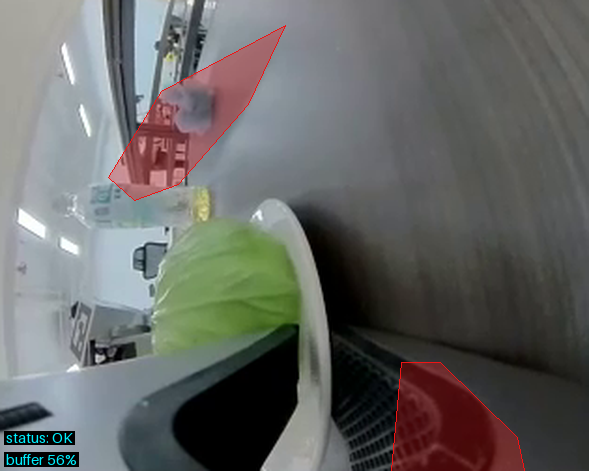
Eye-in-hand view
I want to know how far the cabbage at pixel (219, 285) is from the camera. It's 11.7 cm away.
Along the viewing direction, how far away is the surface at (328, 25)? Roughly 10.9 cm.
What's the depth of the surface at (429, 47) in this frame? 6.4 cm, roughly.
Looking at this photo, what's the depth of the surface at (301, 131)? Roughly 13.6 cm.
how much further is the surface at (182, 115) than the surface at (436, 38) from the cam Around 33.3 cm, I think.
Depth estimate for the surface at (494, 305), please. About 5.6 cm.
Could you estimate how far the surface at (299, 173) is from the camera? It's 14.0 cm away.
